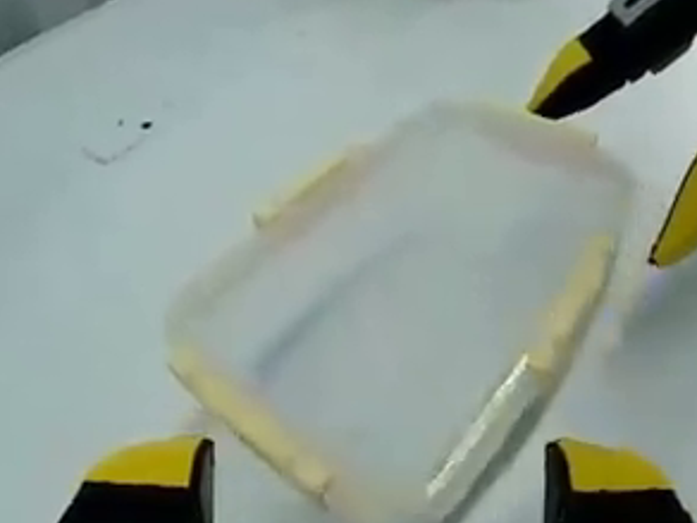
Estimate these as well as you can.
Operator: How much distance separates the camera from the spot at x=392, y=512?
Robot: The depth is 6.7 inches.
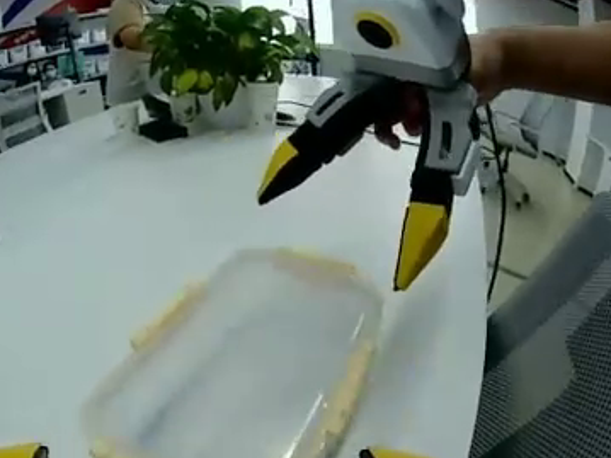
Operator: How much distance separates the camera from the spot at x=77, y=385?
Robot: The depth is 8.0 inches.
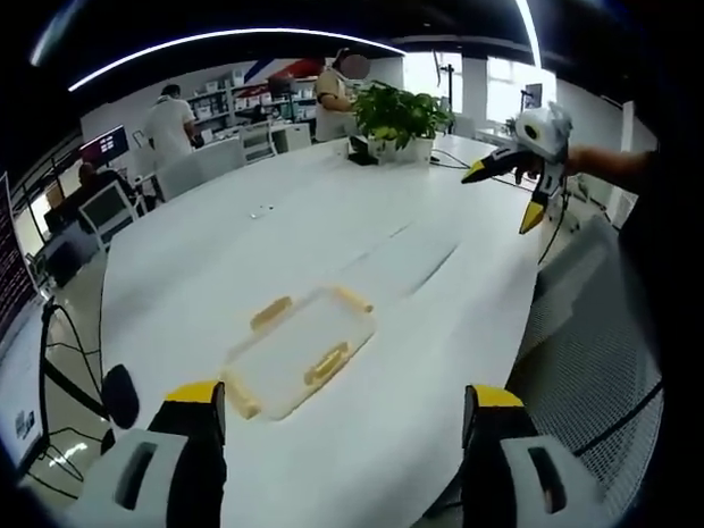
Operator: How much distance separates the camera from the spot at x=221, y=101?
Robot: The depth is 159.8 inches.
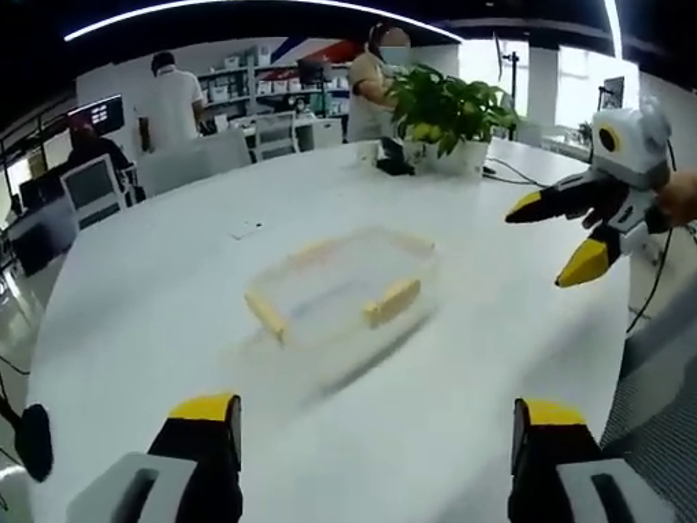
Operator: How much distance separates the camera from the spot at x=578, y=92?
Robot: The depth is 129.8 inches.
